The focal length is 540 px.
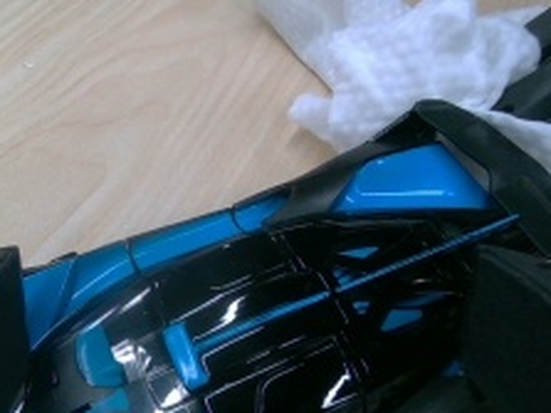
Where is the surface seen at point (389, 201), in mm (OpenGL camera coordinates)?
(24, 1, -122)

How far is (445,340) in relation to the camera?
0.342 ft

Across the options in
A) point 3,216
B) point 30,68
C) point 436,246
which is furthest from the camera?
point 30,68

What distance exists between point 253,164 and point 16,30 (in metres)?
0.095

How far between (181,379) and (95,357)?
18 millimetres

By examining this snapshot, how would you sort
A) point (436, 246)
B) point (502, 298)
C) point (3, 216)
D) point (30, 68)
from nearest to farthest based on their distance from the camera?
point (502, 298), point (436, 246), point (3, 216), point (30, 68)

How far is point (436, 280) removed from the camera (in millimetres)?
109

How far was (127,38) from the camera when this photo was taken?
0.180m

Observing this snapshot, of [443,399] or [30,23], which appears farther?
[30,23]

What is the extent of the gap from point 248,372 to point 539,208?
74mm

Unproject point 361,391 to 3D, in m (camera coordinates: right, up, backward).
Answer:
(0.014, -0.032, -0.093)

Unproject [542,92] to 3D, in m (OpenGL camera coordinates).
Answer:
(0.059, 0.025, -0.132)

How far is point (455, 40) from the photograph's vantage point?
138mm

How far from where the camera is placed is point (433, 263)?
111 millimetres

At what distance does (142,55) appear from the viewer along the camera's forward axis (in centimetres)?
17.6

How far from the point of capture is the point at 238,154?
6.25 inches

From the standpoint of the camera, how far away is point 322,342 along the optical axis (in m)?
0.093

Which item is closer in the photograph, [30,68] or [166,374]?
[166,374]

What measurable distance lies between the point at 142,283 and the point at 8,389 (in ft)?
0.104

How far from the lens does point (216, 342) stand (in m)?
0.090

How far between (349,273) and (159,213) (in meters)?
0.061

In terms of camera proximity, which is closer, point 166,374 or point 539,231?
point 166,374
